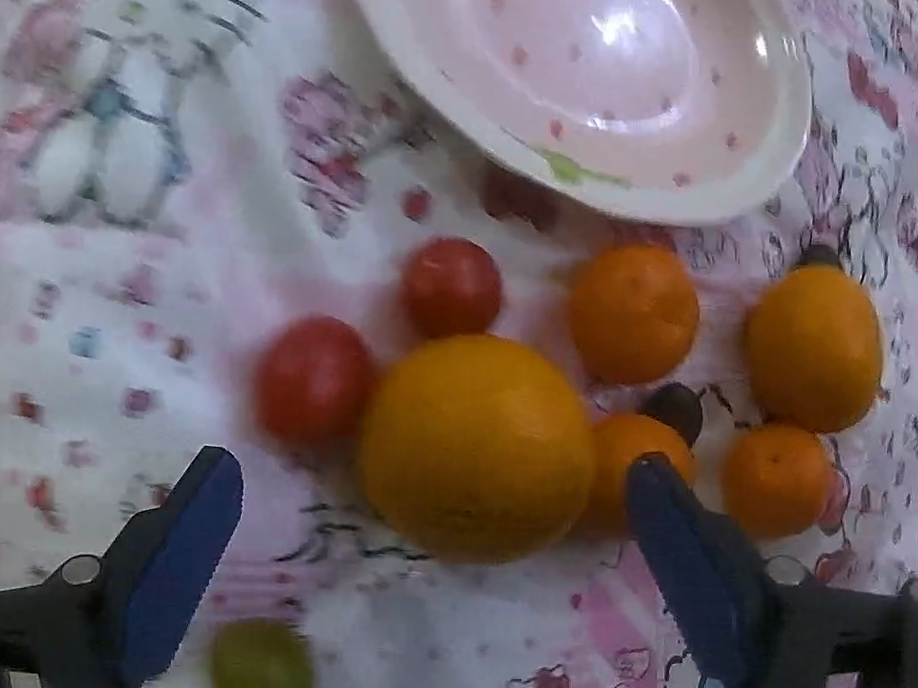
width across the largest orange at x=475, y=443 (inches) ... 2
